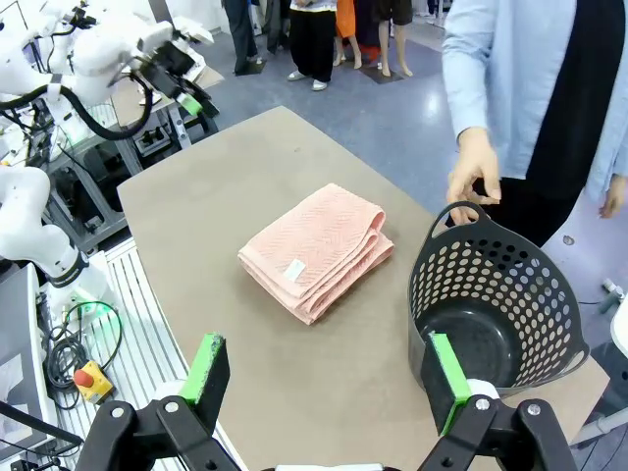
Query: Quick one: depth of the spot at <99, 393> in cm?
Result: 66.1 centimeters
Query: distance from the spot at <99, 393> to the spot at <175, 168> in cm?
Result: 65.3 centimeters
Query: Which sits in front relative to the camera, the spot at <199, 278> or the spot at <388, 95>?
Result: The spot at <199, 278>
